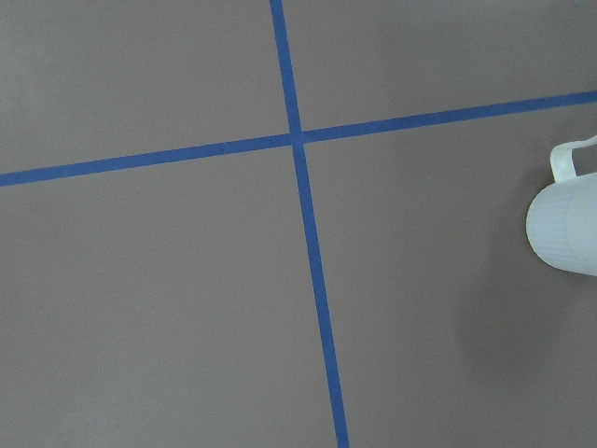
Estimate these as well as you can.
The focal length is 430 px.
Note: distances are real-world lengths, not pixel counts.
**Question:** Based on this photo, what's the distance between point (18, 203) and point (560, 385)?
**Answer:** The direct distance between point (18, 203) and point (560, 385) works out to 48.1 centimeters.

**Question:** Let me know the depth of point (18, 203).
**Answer:** Seen from the camera, point (18, 203) lies at a depth of 35.2 centimeters.

**Question:** Where along the depth axis is point (478, 420), counting from the camera?
**Answer:** Seen from the camera, point (478, 420) lies at a depth of 37.0 centimeters.

**Question:** Camera-to-point (515, 248) range?
**Answer:** The image puts point (515, 248) at a depth of 37.3 centimeters.

**Question:** What distance is there between point (478, 420) and point (357, 401)?
**Answer:** Point (478, 420) and point (357, 401) are 10.6 centimeters apart.

